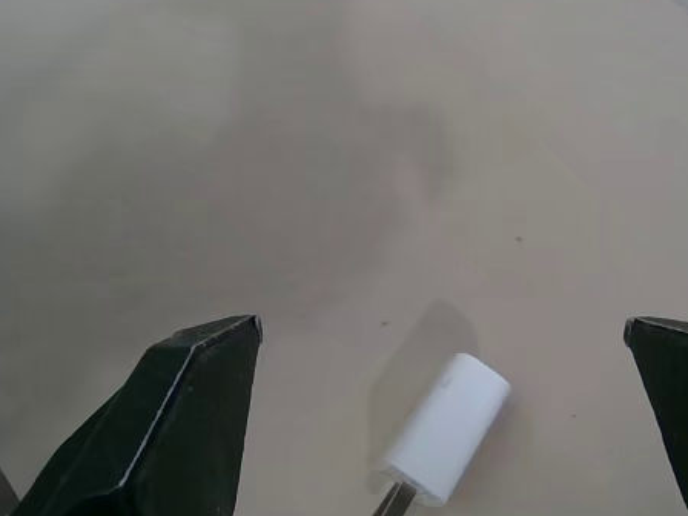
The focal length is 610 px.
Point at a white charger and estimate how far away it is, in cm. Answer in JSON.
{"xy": [436, 446], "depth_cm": 18.2}
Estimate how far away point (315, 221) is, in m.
0.248
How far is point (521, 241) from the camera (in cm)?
26.5
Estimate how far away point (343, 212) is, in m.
0.253
